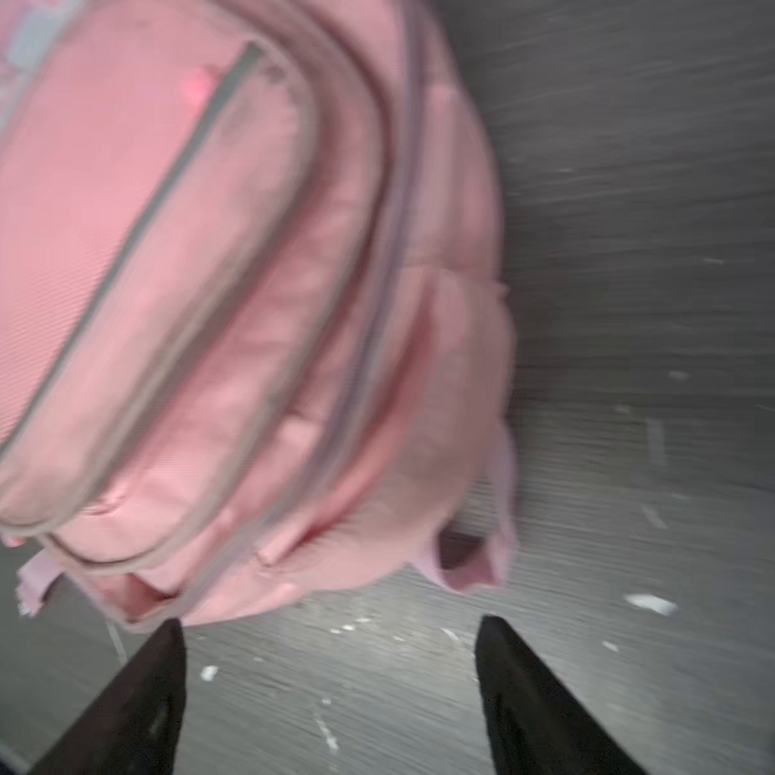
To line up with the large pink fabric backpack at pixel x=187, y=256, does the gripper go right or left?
left
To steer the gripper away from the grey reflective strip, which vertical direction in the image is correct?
down
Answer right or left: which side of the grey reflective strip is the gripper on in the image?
right
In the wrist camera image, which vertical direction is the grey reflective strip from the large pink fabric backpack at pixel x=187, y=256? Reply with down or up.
up
